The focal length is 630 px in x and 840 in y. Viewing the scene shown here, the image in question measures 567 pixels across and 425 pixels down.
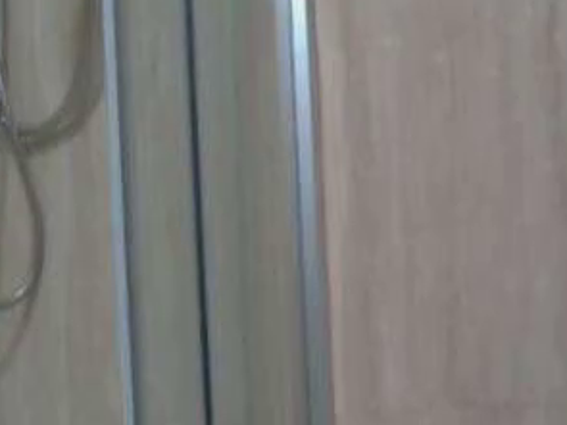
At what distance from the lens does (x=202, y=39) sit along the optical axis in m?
0.61

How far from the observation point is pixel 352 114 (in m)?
0.96

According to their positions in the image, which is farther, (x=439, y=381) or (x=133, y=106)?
(x=439, y=381)

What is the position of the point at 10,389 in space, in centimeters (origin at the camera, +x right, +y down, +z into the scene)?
(-42.3, 21.4, 108.9)

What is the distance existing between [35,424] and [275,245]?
0.47 metres

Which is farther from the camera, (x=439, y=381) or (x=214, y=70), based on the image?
(x=439, y=381)

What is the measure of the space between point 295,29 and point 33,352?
1.850ft

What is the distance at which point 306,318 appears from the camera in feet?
3.07

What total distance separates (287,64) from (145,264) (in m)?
0.47

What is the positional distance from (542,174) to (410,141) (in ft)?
0.65

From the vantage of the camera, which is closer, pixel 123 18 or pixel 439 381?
pixel 123 18

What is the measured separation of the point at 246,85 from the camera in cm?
80.6

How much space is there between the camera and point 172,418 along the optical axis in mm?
554

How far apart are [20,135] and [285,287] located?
0.50 m

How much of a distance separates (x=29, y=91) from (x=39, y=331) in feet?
0.94

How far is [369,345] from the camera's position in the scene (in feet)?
3.00

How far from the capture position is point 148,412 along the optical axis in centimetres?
52.3

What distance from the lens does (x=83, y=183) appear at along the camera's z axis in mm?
1089

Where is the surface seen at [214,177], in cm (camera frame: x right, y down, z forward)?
(-6.3, -2.3, 62.2)

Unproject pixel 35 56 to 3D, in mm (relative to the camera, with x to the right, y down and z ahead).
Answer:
(-386, -183, 1129)

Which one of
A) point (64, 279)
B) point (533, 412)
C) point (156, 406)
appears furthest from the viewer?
point (64, 279)

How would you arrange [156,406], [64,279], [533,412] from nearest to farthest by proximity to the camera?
[156,406]
[533,412]
[64,279]

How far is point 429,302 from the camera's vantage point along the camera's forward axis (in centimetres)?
89.8
